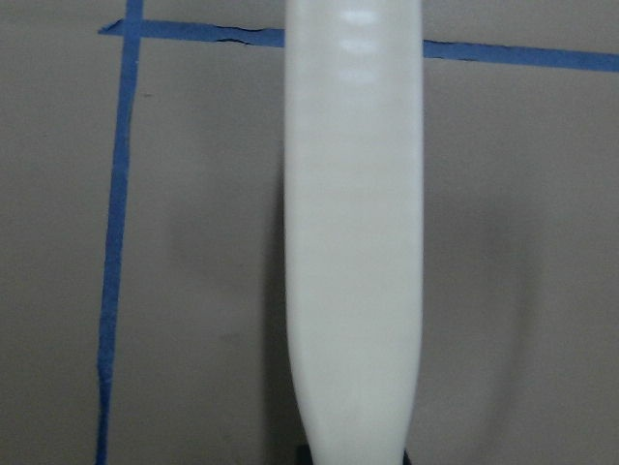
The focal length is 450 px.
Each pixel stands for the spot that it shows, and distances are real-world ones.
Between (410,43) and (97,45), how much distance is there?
8.16 inches

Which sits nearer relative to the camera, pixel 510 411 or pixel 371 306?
pixel 371 306

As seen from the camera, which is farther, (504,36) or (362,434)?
(504,36)

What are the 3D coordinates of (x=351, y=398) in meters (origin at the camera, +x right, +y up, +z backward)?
(0.011, -0.045, -0.119)

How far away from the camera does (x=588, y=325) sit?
0.25m

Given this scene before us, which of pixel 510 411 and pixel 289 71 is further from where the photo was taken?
pixel 510 411

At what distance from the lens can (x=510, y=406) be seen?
0.838 feet

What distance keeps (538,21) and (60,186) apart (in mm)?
289

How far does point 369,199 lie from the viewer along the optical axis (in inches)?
4.76

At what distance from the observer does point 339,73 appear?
0.399 ft

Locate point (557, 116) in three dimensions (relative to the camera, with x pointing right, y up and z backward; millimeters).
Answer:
(140, 65, -253)

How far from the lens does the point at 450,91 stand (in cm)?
25.4

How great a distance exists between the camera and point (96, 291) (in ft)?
0.85

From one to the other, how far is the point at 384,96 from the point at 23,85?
235 millimetres

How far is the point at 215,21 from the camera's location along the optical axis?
256 millimetres

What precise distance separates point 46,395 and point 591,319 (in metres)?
0.32

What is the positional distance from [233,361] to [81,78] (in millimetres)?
185

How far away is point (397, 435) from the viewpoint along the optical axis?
12.2cm

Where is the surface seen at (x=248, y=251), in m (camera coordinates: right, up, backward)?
(-0.036, -0.012, -0.257)

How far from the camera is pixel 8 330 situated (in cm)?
26.0
